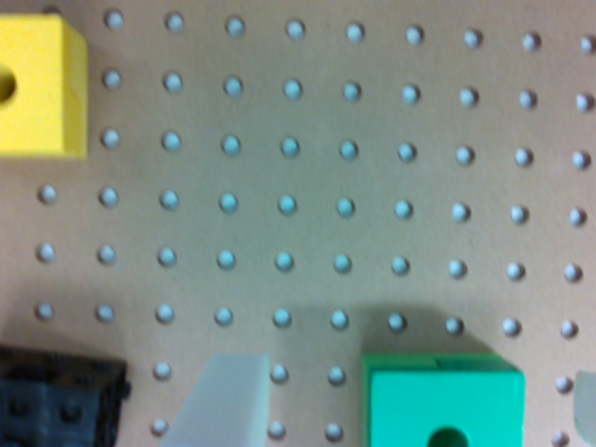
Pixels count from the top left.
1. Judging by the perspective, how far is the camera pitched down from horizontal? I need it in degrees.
86°
